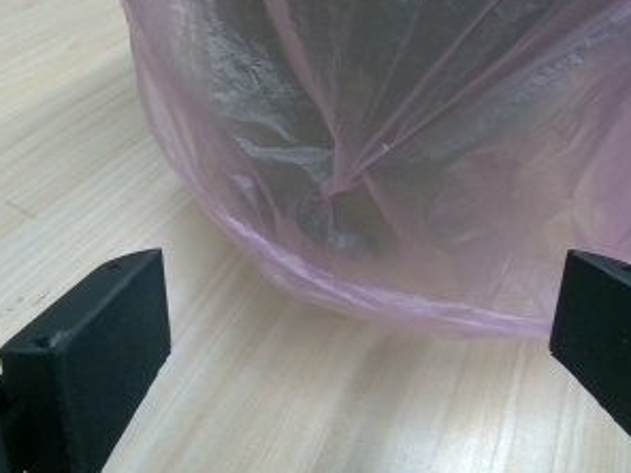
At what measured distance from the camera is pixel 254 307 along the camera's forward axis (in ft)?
0.687

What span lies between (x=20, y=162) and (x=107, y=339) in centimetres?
22.5

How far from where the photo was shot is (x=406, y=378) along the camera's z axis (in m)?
0.196

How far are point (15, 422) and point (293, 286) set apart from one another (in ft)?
0.428

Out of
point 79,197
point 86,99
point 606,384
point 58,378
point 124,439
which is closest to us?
point 58,378

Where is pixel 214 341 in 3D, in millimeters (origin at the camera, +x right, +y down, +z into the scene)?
(-43, 45, 197)

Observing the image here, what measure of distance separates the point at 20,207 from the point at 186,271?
0.303 feet

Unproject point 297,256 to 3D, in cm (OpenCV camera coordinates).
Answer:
(-0.6, 0.7, 16.7)

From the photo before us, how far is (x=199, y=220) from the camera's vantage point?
0.238 metres

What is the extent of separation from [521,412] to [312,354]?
0.298 feet

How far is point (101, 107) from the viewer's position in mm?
286

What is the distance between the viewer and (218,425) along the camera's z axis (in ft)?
0.573

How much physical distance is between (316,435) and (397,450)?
0.104 feet

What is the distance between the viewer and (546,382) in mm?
202

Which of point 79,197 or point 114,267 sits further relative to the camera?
point 79,197

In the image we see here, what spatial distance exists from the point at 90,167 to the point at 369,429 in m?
0.198

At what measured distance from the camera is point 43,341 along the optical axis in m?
0.062

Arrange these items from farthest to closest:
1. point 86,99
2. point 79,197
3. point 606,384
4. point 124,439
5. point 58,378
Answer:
point 86,99 > point 79,197 > point 124,439 > point 606,384 > point 58,378

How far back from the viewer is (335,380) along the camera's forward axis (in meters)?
0.192

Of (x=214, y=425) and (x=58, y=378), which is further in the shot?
(x=214, y=425)

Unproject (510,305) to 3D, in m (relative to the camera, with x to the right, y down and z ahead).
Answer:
(0.077, 0.027, 0.182)

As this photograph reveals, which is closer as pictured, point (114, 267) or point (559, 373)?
point (114, 267)

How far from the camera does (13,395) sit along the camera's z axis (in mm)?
61
